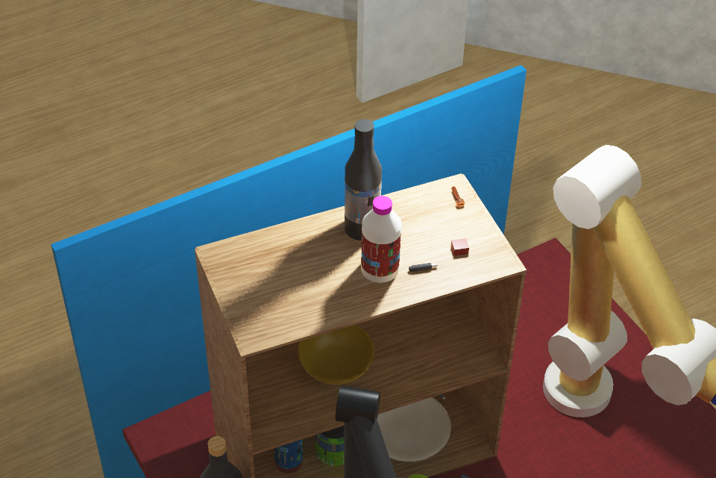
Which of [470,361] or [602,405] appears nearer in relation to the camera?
[470,361]

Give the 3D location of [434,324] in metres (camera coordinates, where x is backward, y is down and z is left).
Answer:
(-2.430, 0.158, -0.141)

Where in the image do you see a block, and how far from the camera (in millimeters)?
(459,246), 2179 millimeters

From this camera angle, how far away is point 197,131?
13.996 feet

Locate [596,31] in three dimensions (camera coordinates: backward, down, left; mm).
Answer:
(-4397, -691, -796)

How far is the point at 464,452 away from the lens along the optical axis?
2.56 meters

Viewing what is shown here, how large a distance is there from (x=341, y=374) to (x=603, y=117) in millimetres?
2256

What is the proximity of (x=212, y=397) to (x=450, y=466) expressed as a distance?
0.47 meters

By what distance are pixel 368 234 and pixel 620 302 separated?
6.163 feet

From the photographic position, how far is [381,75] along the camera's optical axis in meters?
4.33

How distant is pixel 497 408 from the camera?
96.89 inches

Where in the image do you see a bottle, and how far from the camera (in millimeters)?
(361,179), 2105 millimeters

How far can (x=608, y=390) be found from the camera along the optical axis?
8.622ft

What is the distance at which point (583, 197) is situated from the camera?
2.25 metres

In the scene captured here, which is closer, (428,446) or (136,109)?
(428,446)

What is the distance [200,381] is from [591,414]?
88.4 cm

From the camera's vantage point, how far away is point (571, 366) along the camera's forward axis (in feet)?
8.32

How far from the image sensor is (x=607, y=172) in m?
2.25

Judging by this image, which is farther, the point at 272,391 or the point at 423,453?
the point at 423,453
